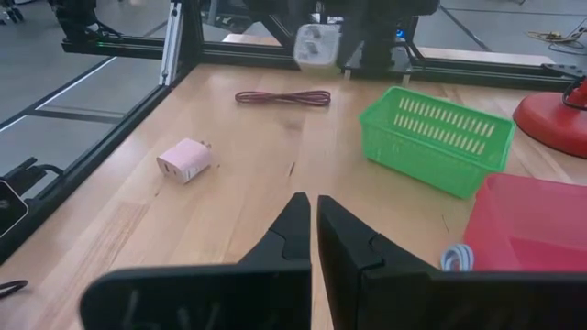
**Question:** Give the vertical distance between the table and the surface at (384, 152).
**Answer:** ~2.2cm

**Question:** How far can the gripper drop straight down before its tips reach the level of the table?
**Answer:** ~14.9cm

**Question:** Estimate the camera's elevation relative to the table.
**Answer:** ~23.4cm

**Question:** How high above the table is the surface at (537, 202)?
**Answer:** ~4.6cm

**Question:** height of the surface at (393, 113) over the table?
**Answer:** ~2.5cm

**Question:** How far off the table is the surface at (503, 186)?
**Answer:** ~5.8cm

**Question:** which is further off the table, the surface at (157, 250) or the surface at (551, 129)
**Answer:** the surface at (551, 129)

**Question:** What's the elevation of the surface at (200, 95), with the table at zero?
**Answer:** ~0.0cm

